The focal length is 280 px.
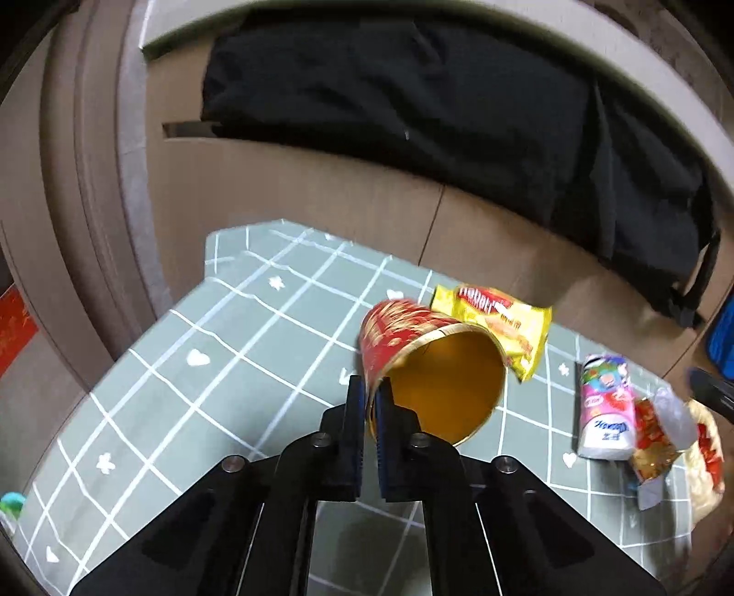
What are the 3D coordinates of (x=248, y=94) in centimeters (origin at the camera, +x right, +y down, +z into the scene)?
(-13.3, -23.9, 22.5)

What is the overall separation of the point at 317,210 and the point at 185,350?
0.693 ft

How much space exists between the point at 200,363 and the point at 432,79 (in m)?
0.282

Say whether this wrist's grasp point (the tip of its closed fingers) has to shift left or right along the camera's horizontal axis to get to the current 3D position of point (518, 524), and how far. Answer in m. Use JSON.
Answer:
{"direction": "right", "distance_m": 0.032}

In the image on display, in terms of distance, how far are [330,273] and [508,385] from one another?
0.183 m

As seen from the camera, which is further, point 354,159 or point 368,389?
point 354,159

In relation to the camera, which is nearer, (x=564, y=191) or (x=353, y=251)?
(x=564, y=191)

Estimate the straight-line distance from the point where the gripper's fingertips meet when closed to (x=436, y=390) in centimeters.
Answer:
4.5

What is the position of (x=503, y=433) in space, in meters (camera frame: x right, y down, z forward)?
(0.095, 0.087, 0.167)

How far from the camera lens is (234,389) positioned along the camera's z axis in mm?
156

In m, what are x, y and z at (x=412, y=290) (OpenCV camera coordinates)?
(0.042, -0.017, 0.260)

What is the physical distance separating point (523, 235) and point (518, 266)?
1.35 inches

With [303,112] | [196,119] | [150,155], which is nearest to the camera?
[303,112]

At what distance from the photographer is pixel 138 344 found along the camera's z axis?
15.5cm

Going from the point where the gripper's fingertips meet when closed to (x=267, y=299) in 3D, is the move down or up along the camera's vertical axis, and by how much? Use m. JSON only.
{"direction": "up", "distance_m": 0.043}

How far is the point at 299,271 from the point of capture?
0.825ft

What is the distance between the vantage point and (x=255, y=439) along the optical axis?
0.137 metres

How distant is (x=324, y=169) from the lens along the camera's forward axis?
10.75 inches

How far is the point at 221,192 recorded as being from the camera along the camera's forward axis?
1.085ft

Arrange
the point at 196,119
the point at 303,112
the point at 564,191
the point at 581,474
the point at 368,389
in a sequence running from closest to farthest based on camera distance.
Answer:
the point at 368,389, the point at 581,474, the point at 564,191, the point at 303,112, the point at 196,119

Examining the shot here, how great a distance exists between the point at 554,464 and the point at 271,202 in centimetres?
39.1

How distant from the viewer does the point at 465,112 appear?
0.591 ft

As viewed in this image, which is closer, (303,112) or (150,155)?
(303,112)

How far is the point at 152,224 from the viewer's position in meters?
0.413

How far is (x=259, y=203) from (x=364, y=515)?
34.4cm

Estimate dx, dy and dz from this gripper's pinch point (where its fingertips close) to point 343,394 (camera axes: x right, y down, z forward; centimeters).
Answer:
(-1.5, 1.9, 4.2)

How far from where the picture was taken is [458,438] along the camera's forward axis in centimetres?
13.2
